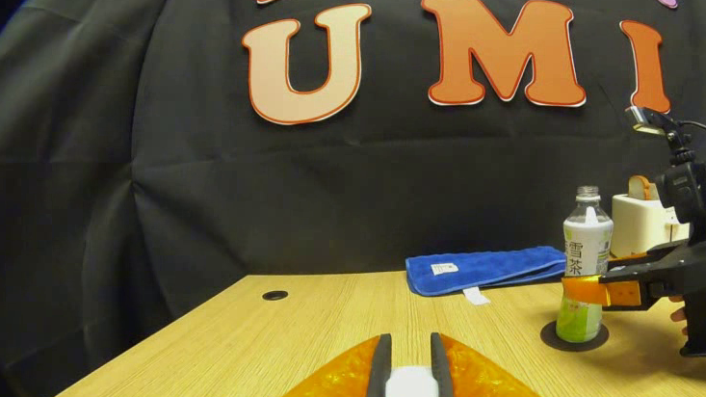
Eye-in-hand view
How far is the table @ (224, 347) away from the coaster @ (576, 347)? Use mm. 485 mm
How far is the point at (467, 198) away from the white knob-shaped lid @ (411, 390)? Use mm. 587 mm
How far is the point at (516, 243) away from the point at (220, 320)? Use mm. 641 mm
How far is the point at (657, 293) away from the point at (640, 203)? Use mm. 350 mm
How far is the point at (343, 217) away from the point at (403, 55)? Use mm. 432 mm
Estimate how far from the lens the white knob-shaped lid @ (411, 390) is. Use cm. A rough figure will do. 10 cm
